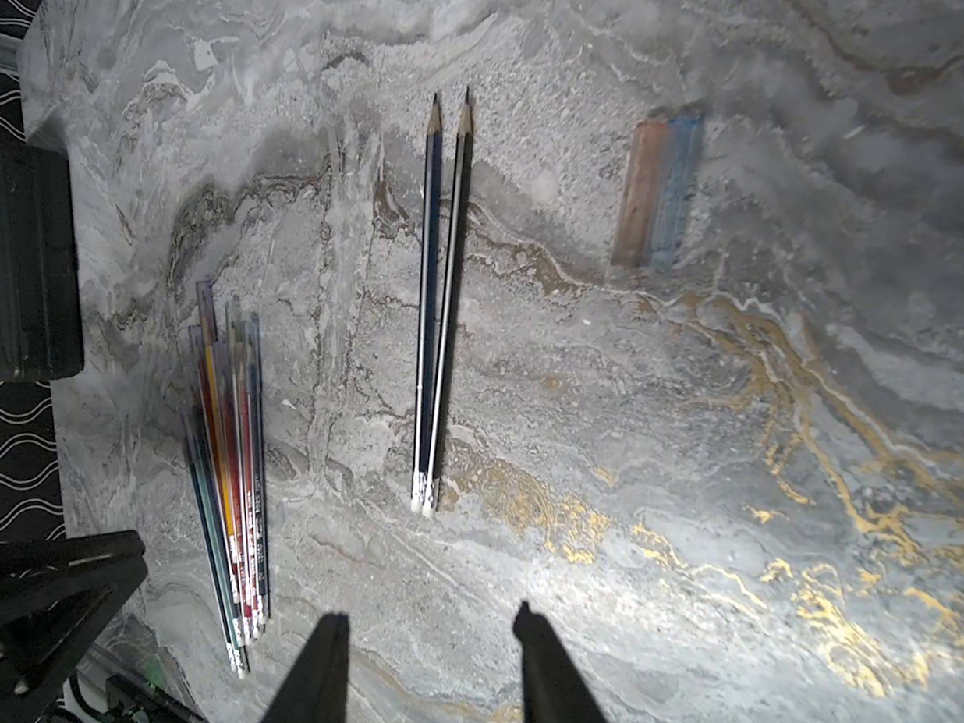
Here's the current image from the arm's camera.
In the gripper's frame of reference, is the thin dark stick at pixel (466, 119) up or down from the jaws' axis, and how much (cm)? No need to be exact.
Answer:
Move 7cm up.
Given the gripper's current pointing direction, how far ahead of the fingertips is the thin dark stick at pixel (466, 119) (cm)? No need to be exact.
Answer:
Around 19cm to go.
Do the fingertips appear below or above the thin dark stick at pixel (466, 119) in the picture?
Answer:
In the picture, the fingertips are below the thin dark stick at pixel (466, 119).
